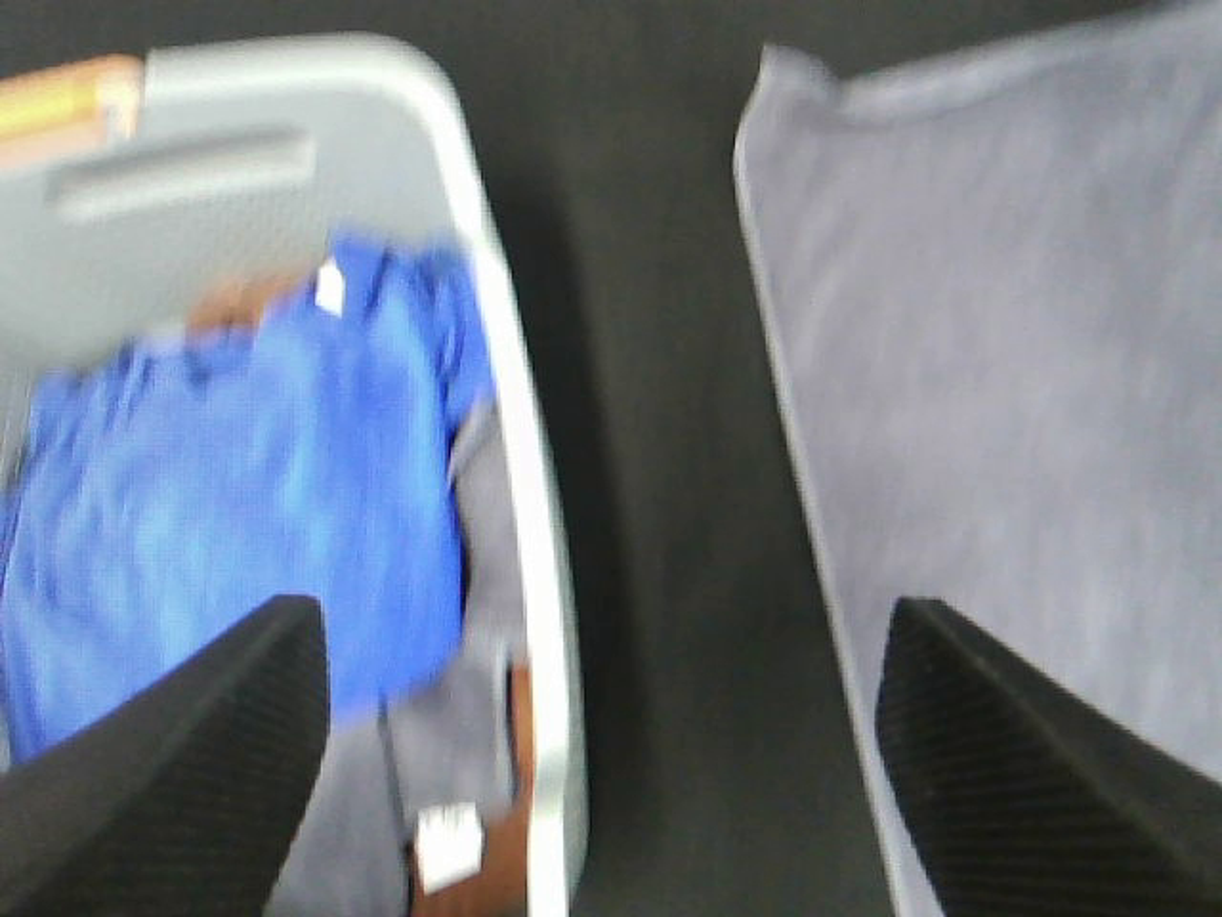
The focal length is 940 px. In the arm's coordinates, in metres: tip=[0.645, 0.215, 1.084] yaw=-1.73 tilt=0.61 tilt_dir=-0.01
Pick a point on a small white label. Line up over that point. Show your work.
Small white label: pixel (447, 831)
Going straight down, the gripper lands at: (662, 652)
Gap right in the image ≈ -0.088 m
Gap up in the image ≈ -0.072 m
Image right, in the arm's axes = (cos(yaw), sin(yaw)) = (cos(-1.73), sin(-1.73)) = (-0.159, -0.987)
Image up, in the arm's axes = (-sin(yaw), cos(yaw)) = (0.987, -0.159)
Move = gap right * image right + gap up * image up = -0.088 * (-0.159, -0.987) + (-0.072) * (0.987, -0.159) = (-0.057, 0.098) m
Goal = tip + move = (0.645, 0.215) + (-0.057, 0.098) = (0.588, 0.313) m
Distance to move = sqrt((-0.057)^2 + 0.098^2) = 0.113 m
Lined up already (within 0.02 m)? 0.113 >= 0.02, so no
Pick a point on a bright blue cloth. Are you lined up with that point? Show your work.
Bright blue cloth: pixel (210, 476)
Going straight down, the gripper lands at: (662, 652)
Gap right in the image ≈ -0.194 m
Gap up in the image ≈ 0.073 m
Image right, in the arm's axes = (cos(yaw), sin(yaw)) = (cos(-1.73), sin(-1.73)) = (-0.159, -0.987)
Image up, in the arm's axes = (-sin(yaw), cos(yaw)) = (0.987, -0.159)
Move = gap right * image right + gap up * image up = -0.194 * (-0.159, -0.987) + 0.073 * (0.987, -0.159) = (0.103, 0.180) m
Goal = tip + move = (0.645, 0.215) + (0.103, 0.180) = (0.748, 0.395) m
Distance to move = sqrt(0.103^2 + 0.180^2) = 0.207 m
Lined up (within 0.02 m)? 0.207 >= 0.02, so no
